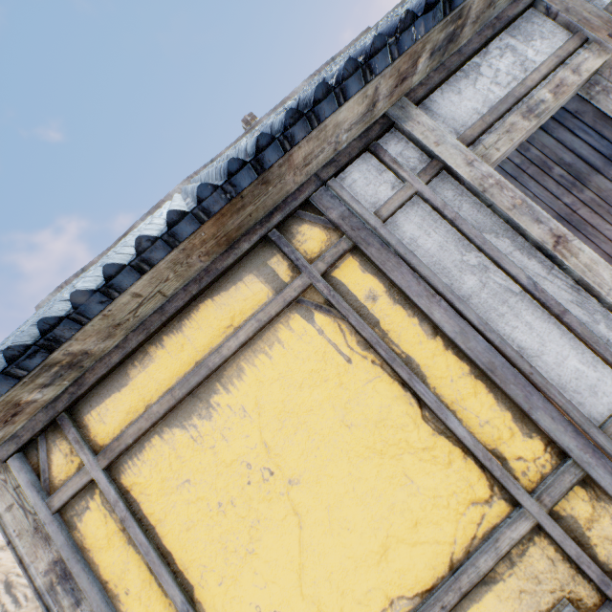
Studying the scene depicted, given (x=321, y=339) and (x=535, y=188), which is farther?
(x=535, y=188)

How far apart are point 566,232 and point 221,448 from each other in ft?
8.01

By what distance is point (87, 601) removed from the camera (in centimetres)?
176

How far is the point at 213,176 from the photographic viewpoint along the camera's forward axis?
1.97 metres

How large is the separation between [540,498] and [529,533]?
195 millimetres

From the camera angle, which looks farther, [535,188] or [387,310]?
[535,188]

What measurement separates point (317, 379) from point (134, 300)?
1.12m

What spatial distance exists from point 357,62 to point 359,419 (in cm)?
189

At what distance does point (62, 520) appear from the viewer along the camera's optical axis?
6.07ft

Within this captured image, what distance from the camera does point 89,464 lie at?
1.86 metres

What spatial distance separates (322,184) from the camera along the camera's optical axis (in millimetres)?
2049

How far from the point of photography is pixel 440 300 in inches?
73.0

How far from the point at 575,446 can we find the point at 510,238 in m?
1.22

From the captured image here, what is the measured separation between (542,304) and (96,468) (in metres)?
2.86

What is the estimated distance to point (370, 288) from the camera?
194 cm

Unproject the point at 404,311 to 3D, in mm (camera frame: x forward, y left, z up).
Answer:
(1898, -608, -33)

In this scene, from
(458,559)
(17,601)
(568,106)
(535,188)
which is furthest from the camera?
(17,601)

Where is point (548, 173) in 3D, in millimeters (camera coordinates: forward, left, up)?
(3699, -2930, 1601)

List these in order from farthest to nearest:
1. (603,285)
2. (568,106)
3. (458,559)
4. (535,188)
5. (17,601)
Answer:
(17,601)
(535,188)
(568,106)
(603,285)
(458,559)

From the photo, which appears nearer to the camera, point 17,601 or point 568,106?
point 568,106

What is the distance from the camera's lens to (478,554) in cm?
161

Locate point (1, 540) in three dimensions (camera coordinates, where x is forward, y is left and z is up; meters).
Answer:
(59.41, 59.13, -45.58)

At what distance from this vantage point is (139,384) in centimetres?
196
